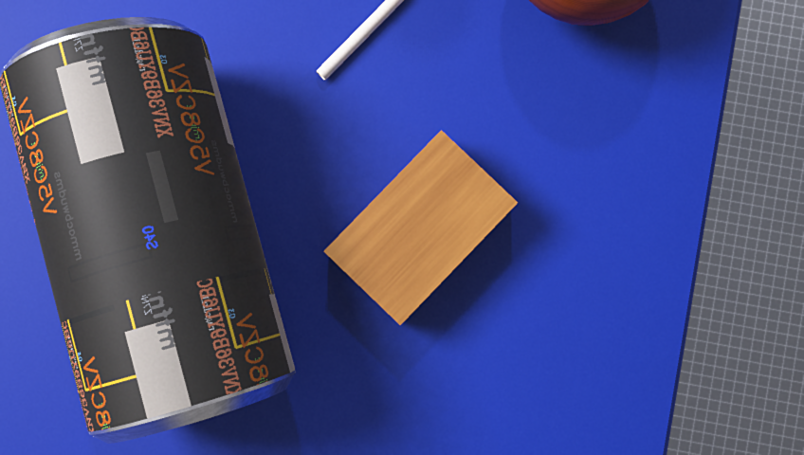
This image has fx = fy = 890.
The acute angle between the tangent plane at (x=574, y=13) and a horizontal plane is 82°.
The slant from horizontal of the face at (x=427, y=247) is 0°.
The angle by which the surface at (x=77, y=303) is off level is 36°.
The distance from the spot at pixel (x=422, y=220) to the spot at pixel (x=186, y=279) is 8.4 centimeters.
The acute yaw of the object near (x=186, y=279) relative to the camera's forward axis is 13°.
